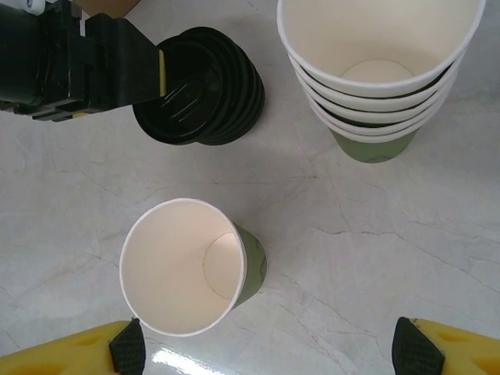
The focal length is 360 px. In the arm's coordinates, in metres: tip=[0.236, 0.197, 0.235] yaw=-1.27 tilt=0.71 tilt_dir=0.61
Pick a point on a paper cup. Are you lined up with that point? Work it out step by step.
Paper cup: pixel (191, 265)
Going straight down, the gripper lands at: (333, 298)
Offset right in the picture ≈ -0.121 m
Offset up in the picture ≈ 0.028 m
Picture right, in the arm's axes = (cos(yaw), sin(yaw)) = (cos(-1.27), sin(-1.27)) = (0.296, -0.955)
Picture up, in the arm's axes = (-sin(yaw), cos(yaw)) = (0.955, 0.296)
Move = offset right × picture right + offset up × picture up = -0.121 × (0.296, -0.955) + 0.028 × (0.955, 0.296) = (-0.009, 0.124) m
Goal = tip + move = (0.236, 0.197) + (-0.009, 0.124) = (0.227, 0.321) m
Length of the move = √((-0.009)² + 0.124²) = 0.124 m
Lined up (within 0.02 m)? 0.124 ≥ 0.02, so no
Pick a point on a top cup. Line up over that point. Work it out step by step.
Top cup: pixel (373, 39)
Going straight down, the gripper lands at: (333, 298)
Offset right in the picture ≈ 0.042 m
Offset up in the picture ≈ 0.169 m
Picture right, in the arm's axes = (cos(yaw), sin(yaw)) = (cos(-1.27), sin(-1.27)) = (0.296, -0.955)
Picture up, in the arm's axes = (-sin(yaw), cos(yaw)) = (0.955, 0.296)
Move = offset right × picture right + offset up × picture up = 0.042 × (0.296, -0.955) + 0.169 × (0.955, 0.296) = (0.174, 0.010) m
Goal = tip + move = (0.236, 0.197) + (0.174, 0.010) = (0.410, 0.207) m
Length of the move = √(0.174² + 0.010²) = 0.174 m
Lined up before the move (within 0.02 m)? 0.174 ≥ 0.02, so no
